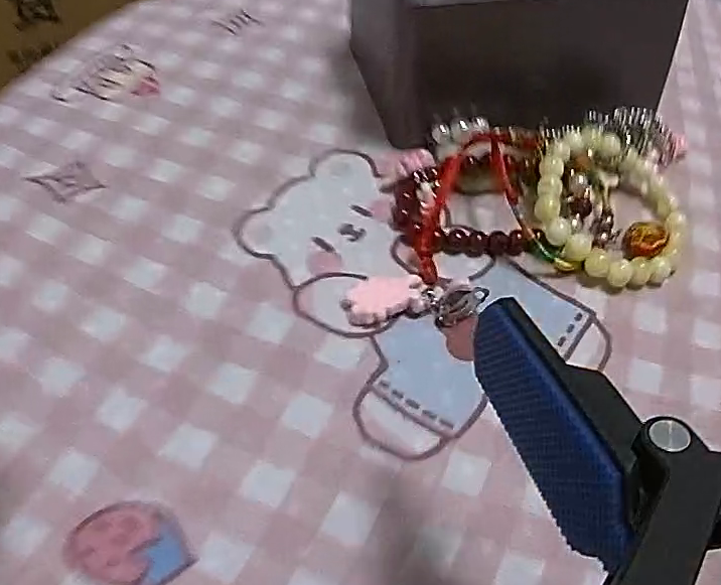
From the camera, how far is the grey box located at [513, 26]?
The grey box located at [513, 26] is at a depth of 214 mm.
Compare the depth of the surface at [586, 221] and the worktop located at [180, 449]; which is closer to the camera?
In the depth comparison of the surface at [586, 221] and the worktop located at [180, 449], the closer one is the worktop located at [180, 449].
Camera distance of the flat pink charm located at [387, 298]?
Looking through the camera, the flat pink charm located at [387, 298] is about 201 mm away.
